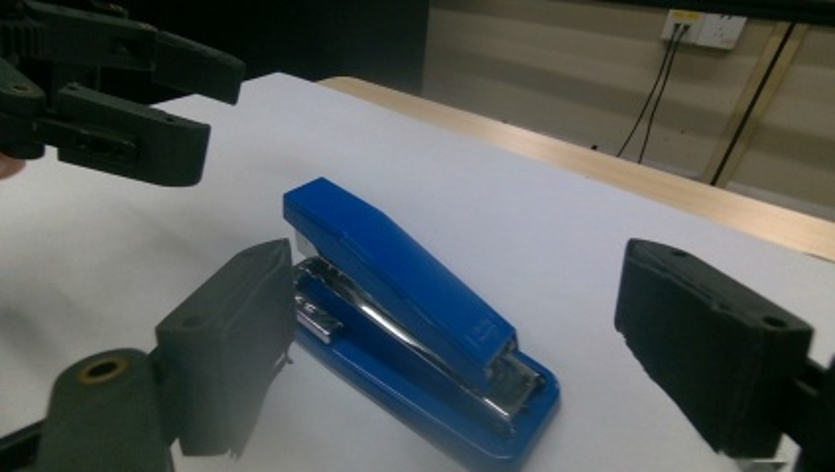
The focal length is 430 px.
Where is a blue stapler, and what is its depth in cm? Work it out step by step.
Location: (400, 329)
Edges: (299, 241), (533, 446)
Size in the image = √((533 − 299)² + (446 − 241)²) = 311 px
Actual size ≈ 12.7 cm
Depth = focal length × actual size / size in the image = 430 × 12.7 / 311 = 17.6 cm
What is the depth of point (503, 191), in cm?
30.4
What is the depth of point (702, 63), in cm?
111.2
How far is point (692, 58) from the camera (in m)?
1.119
